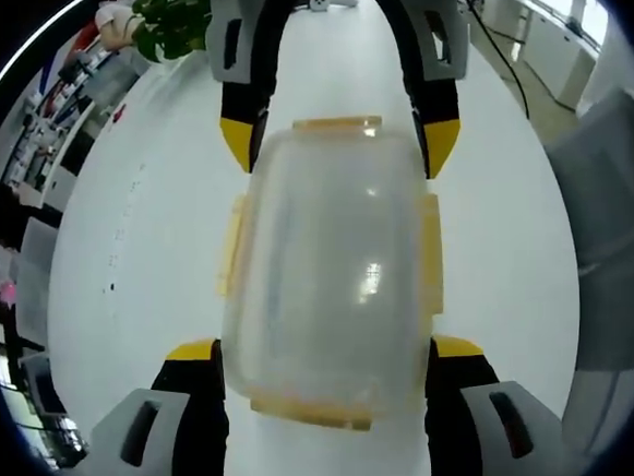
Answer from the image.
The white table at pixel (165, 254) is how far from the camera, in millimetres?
Seen from the camera, the white table at pixel (165, 254) lies at a depth of 231 mm.
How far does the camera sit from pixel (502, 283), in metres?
Seen from the camera, pixel (502, 283) lies at a depth of 0.148 m.
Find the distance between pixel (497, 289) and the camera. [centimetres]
The distance between the lens and pixel (497, 289) is 14.8 cm.
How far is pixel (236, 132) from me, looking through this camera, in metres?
Along the camera's viewing axis, pixel (236, 132) is 0.116 m out.
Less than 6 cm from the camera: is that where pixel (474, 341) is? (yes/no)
no
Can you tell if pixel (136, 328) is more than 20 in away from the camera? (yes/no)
no
